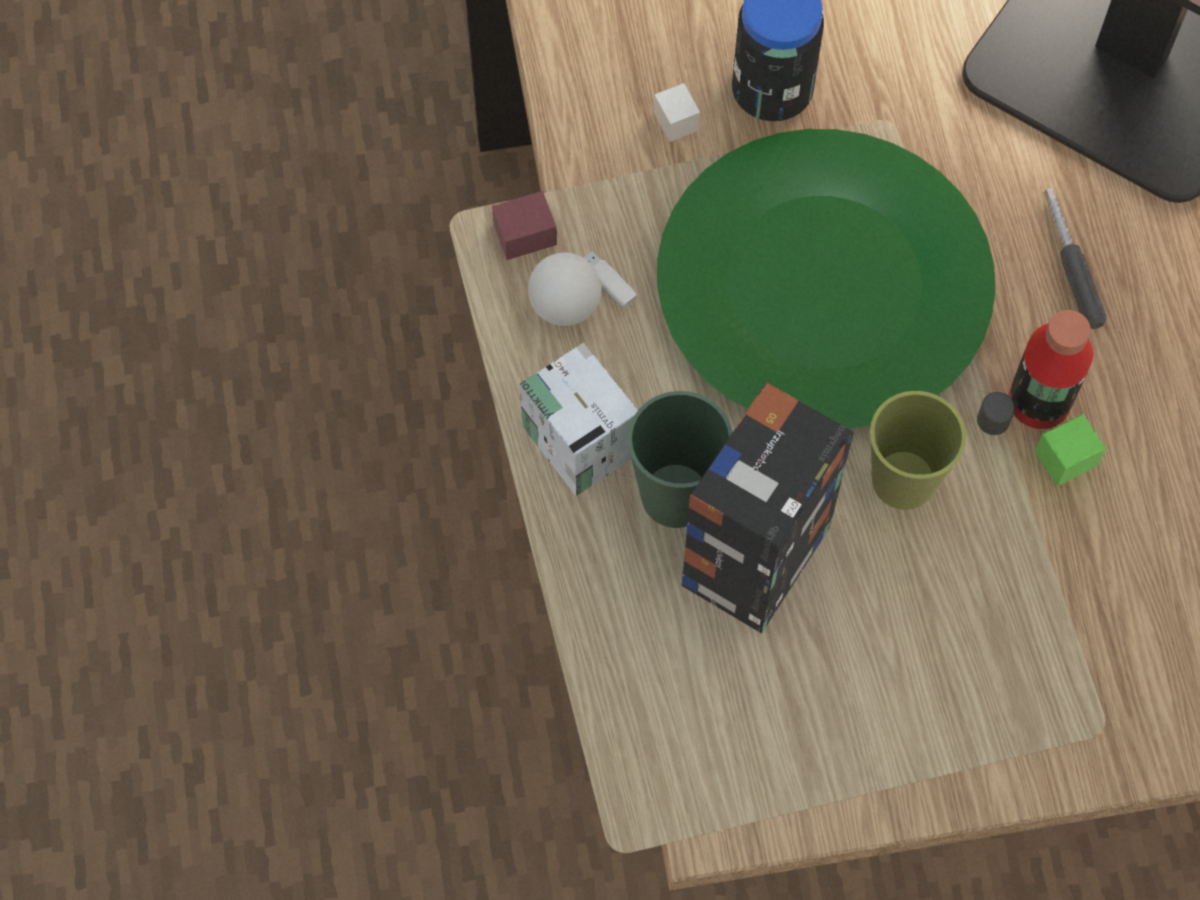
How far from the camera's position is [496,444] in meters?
2.664

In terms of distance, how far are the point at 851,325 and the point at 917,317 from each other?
52 millimetres

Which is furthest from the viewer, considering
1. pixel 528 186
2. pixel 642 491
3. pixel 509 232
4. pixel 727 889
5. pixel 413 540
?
pixel 528 186

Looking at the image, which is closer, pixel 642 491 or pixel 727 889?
pixel 642 491

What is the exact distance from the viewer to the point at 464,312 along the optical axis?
273.2 centimetres

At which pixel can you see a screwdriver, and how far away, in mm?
(1076, 268), 1815 mm

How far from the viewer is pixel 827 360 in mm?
1796

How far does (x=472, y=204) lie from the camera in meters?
2.789

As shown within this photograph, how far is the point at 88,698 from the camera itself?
254.3 centimetres

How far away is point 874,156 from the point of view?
73.17 inches

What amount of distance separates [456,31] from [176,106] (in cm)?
35.7

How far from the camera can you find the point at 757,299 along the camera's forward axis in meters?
1.817

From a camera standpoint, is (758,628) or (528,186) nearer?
(758,628)

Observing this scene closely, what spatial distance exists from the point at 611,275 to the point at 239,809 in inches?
37.01

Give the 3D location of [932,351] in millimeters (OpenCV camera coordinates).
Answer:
(256, -76, 1791)

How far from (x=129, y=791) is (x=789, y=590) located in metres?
1.046

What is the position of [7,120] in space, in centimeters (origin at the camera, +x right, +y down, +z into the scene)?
(-72.3, -40.2, 283.5)

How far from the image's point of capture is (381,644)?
8.427 feet

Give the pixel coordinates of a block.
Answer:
(676, 112)
